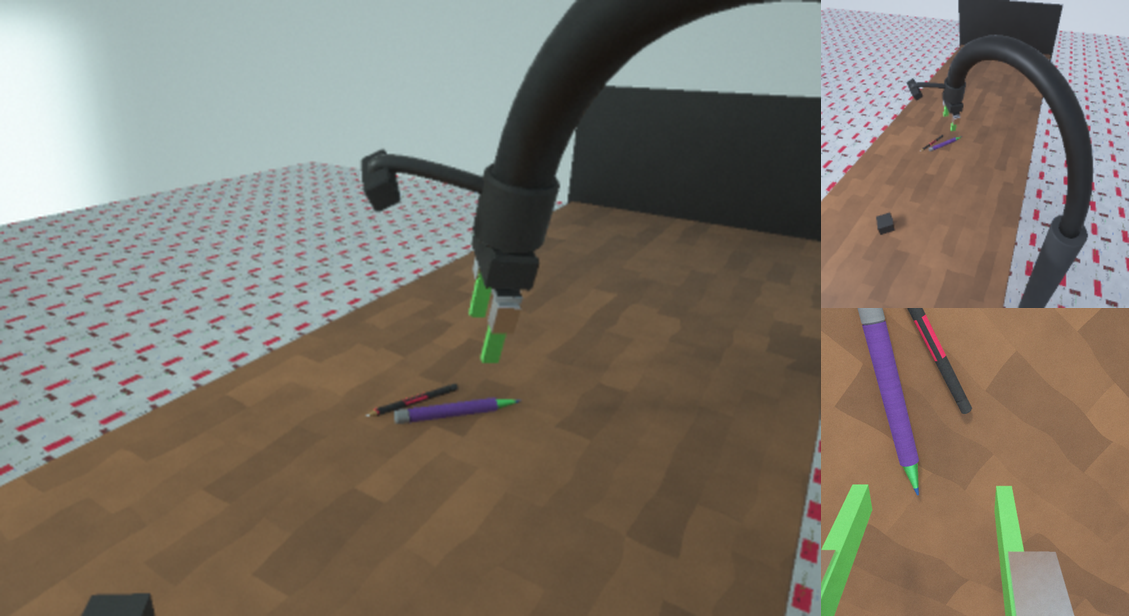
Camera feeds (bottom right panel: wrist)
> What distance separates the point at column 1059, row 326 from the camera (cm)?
The depth is 23.3 cm.
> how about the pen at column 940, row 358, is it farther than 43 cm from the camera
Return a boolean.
False
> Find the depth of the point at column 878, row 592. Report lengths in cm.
It's roughly 29.3 cm from the lens.
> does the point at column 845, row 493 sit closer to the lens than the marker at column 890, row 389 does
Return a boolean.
False
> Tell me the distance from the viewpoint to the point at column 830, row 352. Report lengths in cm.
Roughly 20.4 cm from the viewpoint.
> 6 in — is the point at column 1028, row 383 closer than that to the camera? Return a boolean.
False
